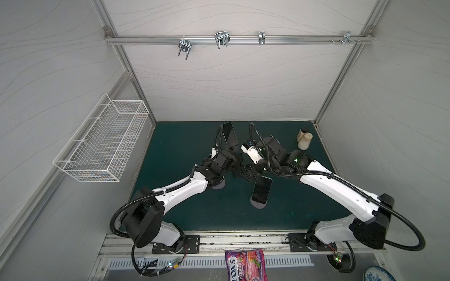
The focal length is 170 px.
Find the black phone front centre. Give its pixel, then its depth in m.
(265, 183), 0.745 m
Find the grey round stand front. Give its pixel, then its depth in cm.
(260, 205), 85.4 cm
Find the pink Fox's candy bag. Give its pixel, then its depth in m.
(250, 265), 0.678 m
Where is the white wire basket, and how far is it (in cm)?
(100, 148), 69.6 cm
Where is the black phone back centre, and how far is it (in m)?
(227, 128), 1.022 m
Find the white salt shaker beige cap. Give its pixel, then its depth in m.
(304, 144), 1.063 m
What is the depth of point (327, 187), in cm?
46.1
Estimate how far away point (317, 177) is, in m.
0.47
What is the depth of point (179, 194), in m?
0.49
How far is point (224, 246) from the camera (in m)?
0.75
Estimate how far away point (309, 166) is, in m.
0.49
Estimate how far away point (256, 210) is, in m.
0.85
